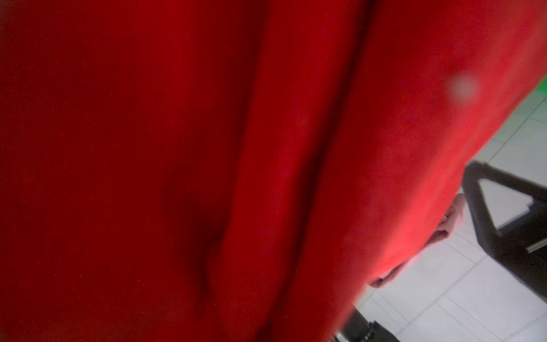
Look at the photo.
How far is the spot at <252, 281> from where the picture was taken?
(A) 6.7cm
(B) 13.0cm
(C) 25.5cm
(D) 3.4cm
(A) 6.7cm
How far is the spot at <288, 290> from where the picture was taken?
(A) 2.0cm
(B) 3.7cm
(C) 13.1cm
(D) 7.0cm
(D) 7.0cm
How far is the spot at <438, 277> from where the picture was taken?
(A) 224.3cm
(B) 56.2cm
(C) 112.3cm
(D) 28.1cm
(B) 56.2cm
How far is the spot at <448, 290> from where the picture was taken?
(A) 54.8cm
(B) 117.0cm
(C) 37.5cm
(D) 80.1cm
(A) 54.8cm
